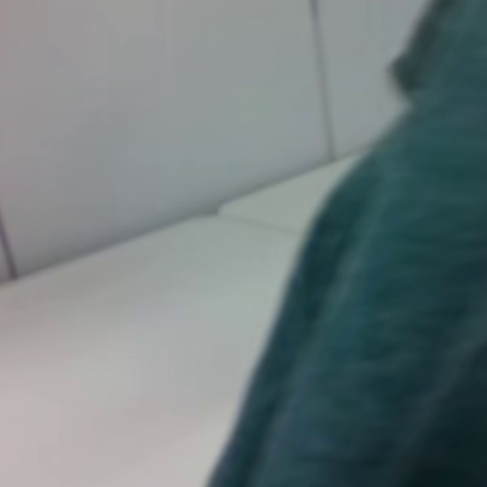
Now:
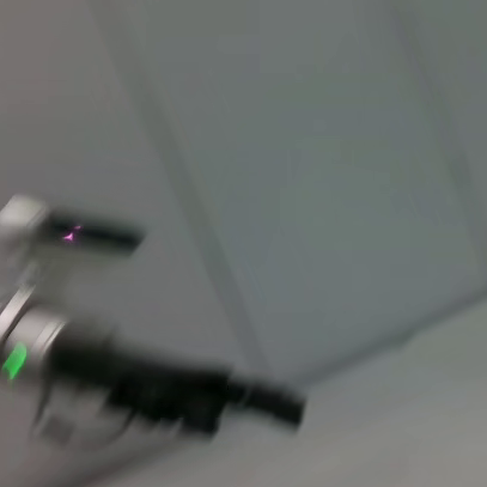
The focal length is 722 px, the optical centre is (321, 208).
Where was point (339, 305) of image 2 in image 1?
[148, 129]
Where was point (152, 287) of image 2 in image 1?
out of view
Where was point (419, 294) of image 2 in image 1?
[252, 137]
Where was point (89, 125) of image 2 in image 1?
out of view
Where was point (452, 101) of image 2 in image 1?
out of view
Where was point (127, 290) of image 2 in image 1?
out of view
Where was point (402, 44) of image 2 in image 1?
out of view
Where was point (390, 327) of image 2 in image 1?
[211, 171]
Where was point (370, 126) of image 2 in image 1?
out of view
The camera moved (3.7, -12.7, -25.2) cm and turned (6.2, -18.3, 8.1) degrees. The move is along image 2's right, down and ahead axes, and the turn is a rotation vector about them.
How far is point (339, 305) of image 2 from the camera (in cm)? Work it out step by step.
Same point in image 1: (148, 129)
Lens distortion: small
Without the rotation = (148, 129) rotated by (-6.2, 18.3, -8.1) degrees = (378, 217)
Disparity in y = 217 − 305 = -88 px
Pixels from centre = 217 − 208 = 9 px
Depth = (focal length × move down − pixels from centre × move ahead) / disparity = (722 × (-12.7) − 9 × (-25.2)) / (-88) = (-9169.4 − (-226.8)) / (-88) = -8942.6 / (-88) = 101.6 cm
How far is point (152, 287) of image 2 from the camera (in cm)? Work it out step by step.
Same point in image 1: out of view, so can't triangulate
Estimated depth ≈ 92.0 cm
